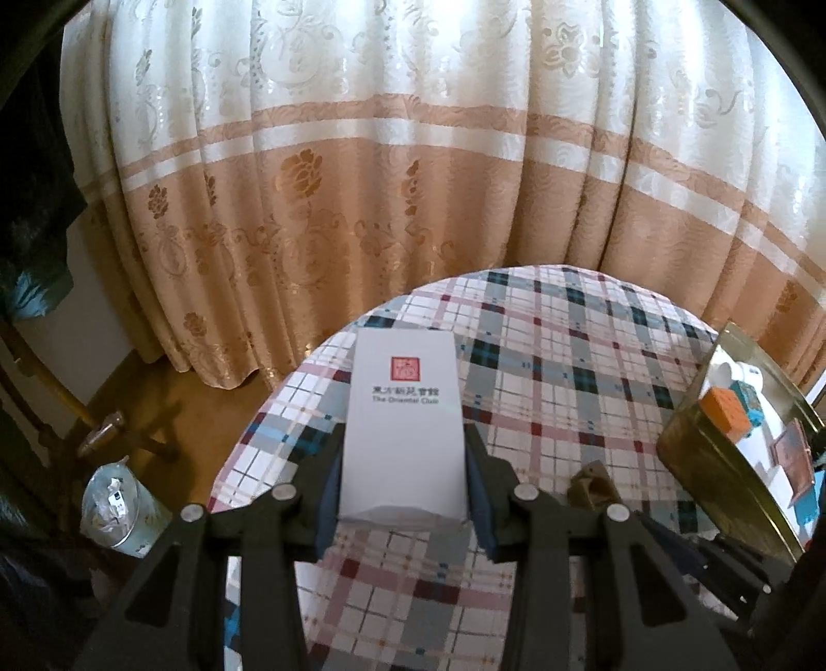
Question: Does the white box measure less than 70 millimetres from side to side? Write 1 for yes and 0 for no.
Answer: 1

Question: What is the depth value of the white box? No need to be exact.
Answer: 94 millimetres

